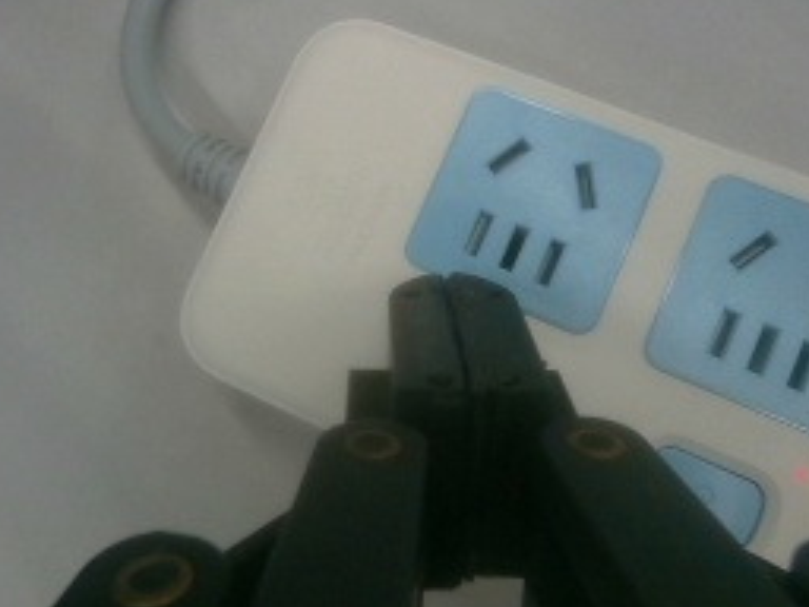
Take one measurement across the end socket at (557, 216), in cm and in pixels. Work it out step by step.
Physical size ~ 3.3 cm
Edges: (441, 167), (627, 246)
Apparent size = sqrt((627 - 441)**2 + (246 - 167)**2) = 202 px
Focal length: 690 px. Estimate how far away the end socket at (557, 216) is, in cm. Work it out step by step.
Distance = focal length * physical size / apparent size = 690 * 3.3 / 202 = 11.3 cm
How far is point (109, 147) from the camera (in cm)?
15.8
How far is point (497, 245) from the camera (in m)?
0.12
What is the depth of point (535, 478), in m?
0.07
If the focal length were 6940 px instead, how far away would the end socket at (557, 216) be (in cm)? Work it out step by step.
Distance = focal length * physical size / apparent size = 6940 * 3.3 / 202 = 113.4 cm
